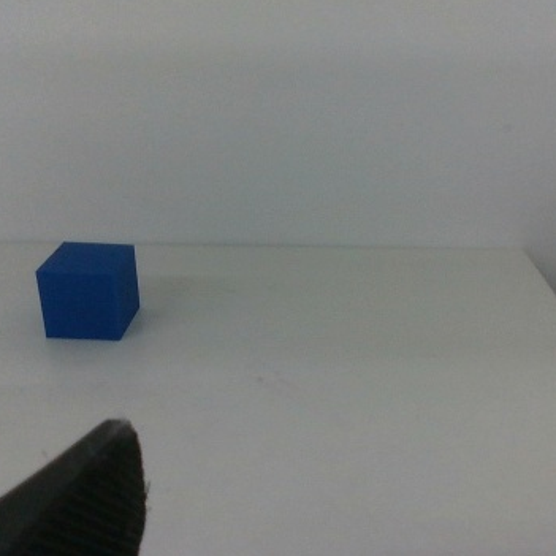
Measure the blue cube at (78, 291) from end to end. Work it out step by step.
Physical span: about 6.7 cm
Endpoints: (38, 291), (137, 291)
Span in pixels = 137 - 38 = 99 px
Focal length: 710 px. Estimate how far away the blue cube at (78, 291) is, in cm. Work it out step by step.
Depth = focal length * physical span / span in pixels = 710 * 6.7 / 99 = 48.1 cm
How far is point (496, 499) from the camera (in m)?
0.36
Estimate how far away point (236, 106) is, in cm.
61.0
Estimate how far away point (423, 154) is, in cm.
63.0
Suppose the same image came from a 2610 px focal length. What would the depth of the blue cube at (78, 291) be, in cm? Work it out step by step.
Depth = focal length * physical span / span in pixels = 2610 * 6.7 / 99 = 176.6 cm
